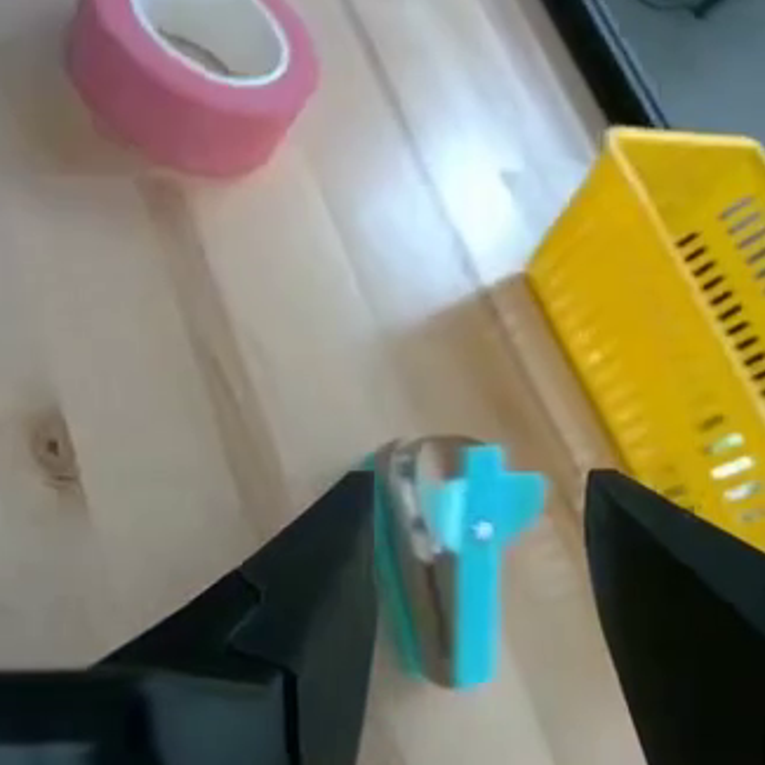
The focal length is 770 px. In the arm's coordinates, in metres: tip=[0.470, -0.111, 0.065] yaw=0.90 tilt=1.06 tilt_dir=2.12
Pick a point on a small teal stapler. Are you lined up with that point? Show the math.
Small teal stapler: pixel (455, 561)
Going straight down, the gripper lands at: (291, 639)
Error right in the picture ~ 0.022 m
Error up in the picture ~ 0.012 m
Picture right, in the arm's axes = (cos(yaw), sin(yaw)) = (cos(0.90), sin(0.90)) = (0.622, 0.783)
Picture up, in the arm's axes = (-sin(yaw), cos(yaw)) = (-0.783, 0.622)
Move = error right * picture right + error up * picture up = 0.022 * (0.622, 0.783) + 0.012 * (-0.783, 0.622) = (0.004, 0.025) m
New position = tip + move = (0.470, -0.111) + (0.004, 0.025) = (0.474, -0.086) m
Length of the move = sqrt(0.004**2 + 0.025**2) = 0.025 m
Lined up (within 0.02 m)? 0.025 >= 0.02, so no
